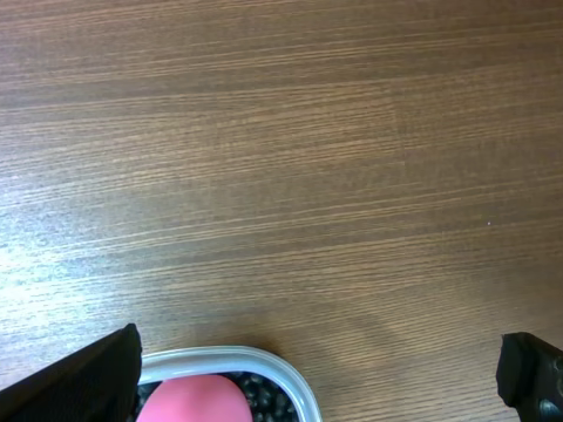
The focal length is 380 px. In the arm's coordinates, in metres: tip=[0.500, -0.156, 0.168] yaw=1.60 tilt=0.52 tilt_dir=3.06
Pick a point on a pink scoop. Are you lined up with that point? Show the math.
Pink scoop: pixel (201, 397)
Where the gripper would land: (311, 280)
Error right in the picture: about -0.060 m
Error up in the picture: about -0.056 m
Picture right, in the arm's axes = (cos(yaw), sin(yaw)) = (cos(1.60), sin(1.60)) = (-0.029, 1.000)
Picture up, in the arm's axes = (-sin(yaw), cos(yaw)) = (-1.000, -0.029)
Move = error right * picture right + error up * picture up = -0.060 * (-0.029, 1.000) + (-0.056) * (-1.000, -0.029) = (0.058, -0.058) m
New position = tip + move = (0.500, -0.156) + (0.058, -0.058) = (0.558, -0.214) m
Distance to move = sqrt(0.058^2 + (-0.058)^2) = 0.082 m
Lined up (within 0.02 m)? 0.082 >= 0.02, so no
